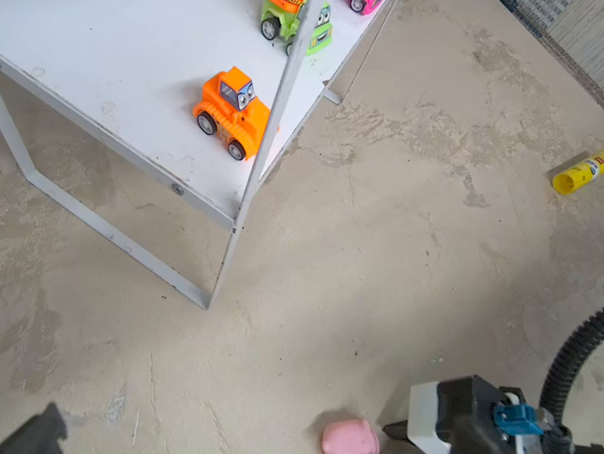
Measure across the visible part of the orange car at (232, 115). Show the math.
True size ≈ 3.0 cm
Edge pixels: (215, 135), (254, 91)
Size in the image = √((254 − 215)² + (135 − 91)²) = 59 px
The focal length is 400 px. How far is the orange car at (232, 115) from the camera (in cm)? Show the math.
Distance from the camera = focal length × true size ÷ size in the image = 400 × 3.0 ÷ 59 = 20.3 cm
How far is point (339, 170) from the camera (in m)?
0.444
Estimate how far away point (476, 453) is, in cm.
8.5
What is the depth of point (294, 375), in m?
0.339
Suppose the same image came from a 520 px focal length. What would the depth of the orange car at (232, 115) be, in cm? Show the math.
Distance from the camera = focal length × true size ÷ size in the image = 520 × 3.0 ÷ 59 = 26.4 cm
